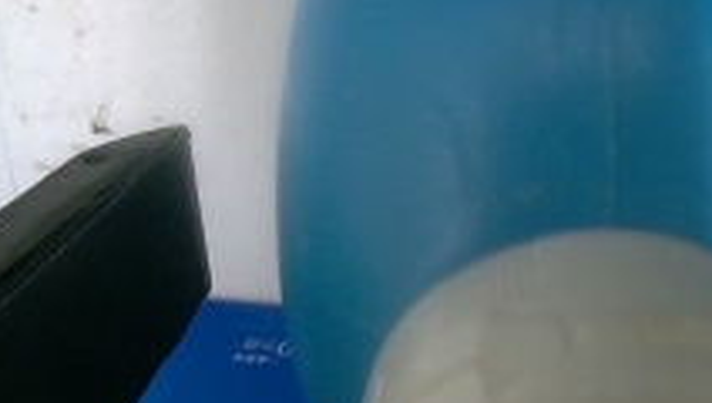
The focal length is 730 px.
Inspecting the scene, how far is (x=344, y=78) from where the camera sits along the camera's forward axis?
83 mm

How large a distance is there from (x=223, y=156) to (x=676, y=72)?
256 millimetres

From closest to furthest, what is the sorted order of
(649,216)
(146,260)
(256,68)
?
(649,216) < (146,260) < (256,68)

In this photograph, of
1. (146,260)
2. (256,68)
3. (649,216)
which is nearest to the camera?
(649,216)

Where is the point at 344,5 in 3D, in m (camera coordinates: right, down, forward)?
(-0.001, -0.022, 0.082)

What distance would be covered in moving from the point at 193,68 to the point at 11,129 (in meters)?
0.083

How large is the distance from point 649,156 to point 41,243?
0.184 feet

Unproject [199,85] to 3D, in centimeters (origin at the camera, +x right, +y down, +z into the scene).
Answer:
(-6.0, -4.6, 29.9)

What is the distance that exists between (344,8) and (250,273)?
0.267m

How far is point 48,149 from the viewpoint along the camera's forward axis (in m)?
0.325

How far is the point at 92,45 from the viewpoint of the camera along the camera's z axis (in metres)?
0.299

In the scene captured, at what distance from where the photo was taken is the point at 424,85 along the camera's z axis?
0.257 ft

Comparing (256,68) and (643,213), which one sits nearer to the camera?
(643,213)

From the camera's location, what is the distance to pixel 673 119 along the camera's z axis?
0.066 m

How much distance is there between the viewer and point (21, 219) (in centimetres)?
7.7

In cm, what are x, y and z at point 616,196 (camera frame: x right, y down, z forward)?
(2.5, 0.0, 6.9)

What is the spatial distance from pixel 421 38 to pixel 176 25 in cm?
22.9

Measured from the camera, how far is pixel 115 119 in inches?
12.32

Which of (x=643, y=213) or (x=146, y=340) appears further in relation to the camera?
(x=146, y=340)

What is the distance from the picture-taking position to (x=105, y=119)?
314 millimetres

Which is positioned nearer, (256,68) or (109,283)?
(109,283)

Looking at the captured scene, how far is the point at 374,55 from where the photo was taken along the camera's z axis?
8.0cm

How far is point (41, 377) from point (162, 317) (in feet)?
0.070
